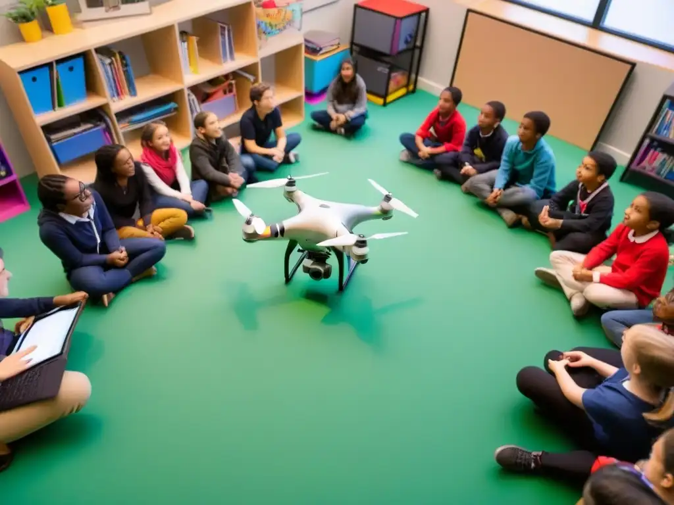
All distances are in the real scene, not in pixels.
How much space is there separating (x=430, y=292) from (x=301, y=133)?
6.70 feet

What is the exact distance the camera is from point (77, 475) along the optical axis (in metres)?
2.00

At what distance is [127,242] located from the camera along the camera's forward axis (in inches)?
108

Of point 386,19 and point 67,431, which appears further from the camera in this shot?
point 386,19

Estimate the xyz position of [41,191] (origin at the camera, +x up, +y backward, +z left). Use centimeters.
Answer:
(28, -229, 137)

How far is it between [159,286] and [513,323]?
6.50 feet

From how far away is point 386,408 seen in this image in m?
2.29

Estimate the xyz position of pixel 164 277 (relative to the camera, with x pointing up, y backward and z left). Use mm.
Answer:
(-146, -2846, 990)

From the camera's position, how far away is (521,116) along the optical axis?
14.4ft

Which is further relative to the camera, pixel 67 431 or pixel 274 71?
pixel 274 71

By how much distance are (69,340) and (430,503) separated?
1644 mm

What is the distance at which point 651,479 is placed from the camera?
138cm

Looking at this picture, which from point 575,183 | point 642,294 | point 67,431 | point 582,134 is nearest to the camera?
point 67,431

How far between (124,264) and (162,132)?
824 mm

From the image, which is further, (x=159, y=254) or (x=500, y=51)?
(x=500, y=51)

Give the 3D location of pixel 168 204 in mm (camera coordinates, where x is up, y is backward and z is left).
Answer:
(301, -3074, 1045)

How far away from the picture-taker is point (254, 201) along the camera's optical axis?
11.3ft

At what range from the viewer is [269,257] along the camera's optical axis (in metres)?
3.05

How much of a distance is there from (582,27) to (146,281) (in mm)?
3979

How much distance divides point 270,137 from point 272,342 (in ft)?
6.35

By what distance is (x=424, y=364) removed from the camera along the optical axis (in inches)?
97.7

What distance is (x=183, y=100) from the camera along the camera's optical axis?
3652 mm

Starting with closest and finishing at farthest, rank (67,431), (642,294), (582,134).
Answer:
1. (67,431)
2. (642,294)
3. (582,134)
